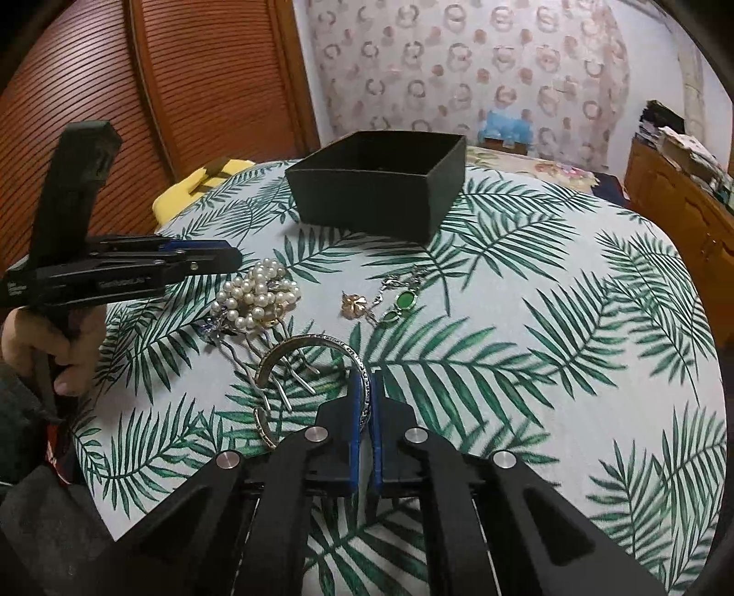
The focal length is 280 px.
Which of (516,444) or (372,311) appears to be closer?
(516,444)

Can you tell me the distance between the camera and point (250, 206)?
0.315m

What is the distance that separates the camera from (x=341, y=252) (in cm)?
21.6

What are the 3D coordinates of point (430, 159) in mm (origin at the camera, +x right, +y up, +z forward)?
(69, 158, 264)

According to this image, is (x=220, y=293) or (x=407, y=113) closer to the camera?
(x=220, y=293)

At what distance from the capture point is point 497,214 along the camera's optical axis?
0.742 feet

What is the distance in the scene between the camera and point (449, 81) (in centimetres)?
142.4

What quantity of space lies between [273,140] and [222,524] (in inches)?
54.25

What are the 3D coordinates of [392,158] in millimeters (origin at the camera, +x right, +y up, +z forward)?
(30, 169, 284)

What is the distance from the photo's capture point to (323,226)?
24.8cm

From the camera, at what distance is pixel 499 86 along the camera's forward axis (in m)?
1.302

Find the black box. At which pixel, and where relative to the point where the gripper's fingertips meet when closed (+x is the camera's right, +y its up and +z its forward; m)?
[376,184], offset (0.007, 0.125, 0.057)

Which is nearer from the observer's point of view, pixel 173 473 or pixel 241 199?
pixel 173 473

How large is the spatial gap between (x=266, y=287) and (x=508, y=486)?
16.5 cm

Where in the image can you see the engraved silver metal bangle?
(317, 351)

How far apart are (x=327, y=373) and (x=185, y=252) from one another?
11.8 cm

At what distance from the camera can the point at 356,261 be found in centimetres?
20.7

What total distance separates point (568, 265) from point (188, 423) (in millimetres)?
281

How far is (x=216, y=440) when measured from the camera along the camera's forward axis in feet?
0.416
